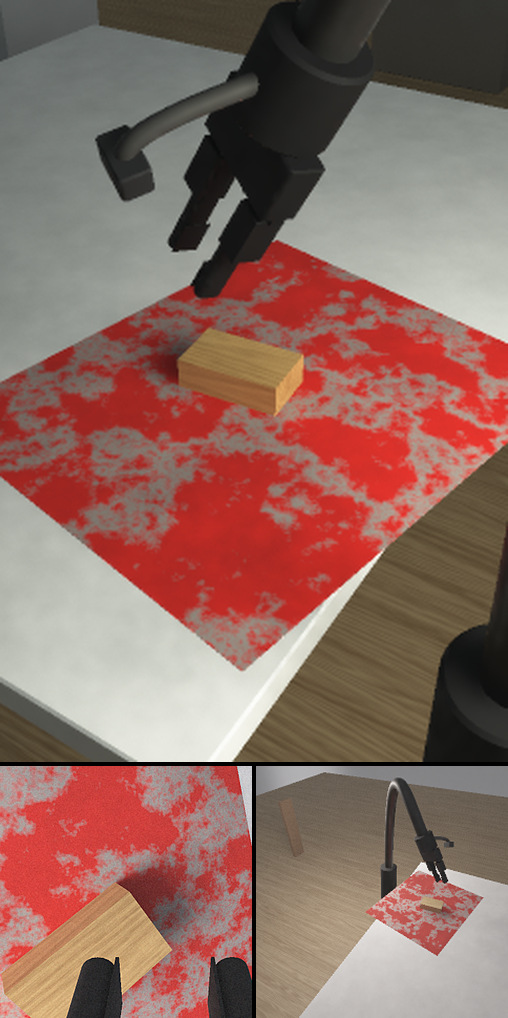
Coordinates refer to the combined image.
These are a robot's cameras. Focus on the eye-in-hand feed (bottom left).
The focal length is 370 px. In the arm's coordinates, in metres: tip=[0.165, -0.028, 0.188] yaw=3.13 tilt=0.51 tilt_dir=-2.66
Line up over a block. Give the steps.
Block: pixel (79, 942)
Spot straight below the gripper: (81, 896)
Error right in the image ≈ -0.010 m
Error up in the image ≈ -0.020 m
Image right, in the arm's axes = (cos(yaw), sin(yaw)) = (cos(3.13), sin(3.13)) = (-1.000, 0.012)
Image up, in the arm's axes = (-sin(yaw), cos(yaw)) = (-0.012, -1.000)
Move = error right × image right + error up × image up = -0.010 × (-1.000, 0.012) + (-0.020) × (-0.012, -1.000) = (0.010, 0.020) m
Target = tip + move = (0.165, -0.028) + (0.010, 0.020) = (0.175, -0.008) m
Length of the move = √(0.010² + 0.020²) = 0.022 m
Lined up to begin with (within 0.02 m)? 0.022 ≥ 0.02, so no
